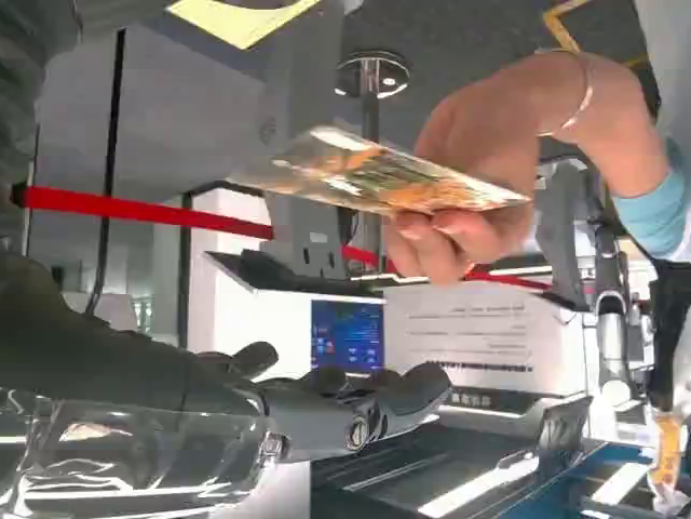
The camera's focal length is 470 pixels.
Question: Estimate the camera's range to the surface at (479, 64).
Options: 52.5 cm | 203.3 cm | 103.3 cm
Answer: 203.3 cm

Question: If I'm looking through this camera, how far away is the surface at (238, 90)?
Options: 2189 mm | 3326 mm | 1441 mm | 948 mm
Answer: 2189 mm

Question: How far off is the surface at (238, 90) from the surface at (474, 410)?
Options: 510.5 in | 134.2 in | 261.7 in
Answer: 261.7 in

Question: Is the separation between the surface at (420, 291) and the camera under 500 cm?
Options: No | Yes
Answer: No

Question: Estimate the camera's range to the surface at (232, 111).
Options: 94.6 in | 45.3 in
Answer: 94.6 in

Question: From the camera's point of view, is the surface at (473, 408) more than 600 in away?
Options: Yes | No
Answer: No

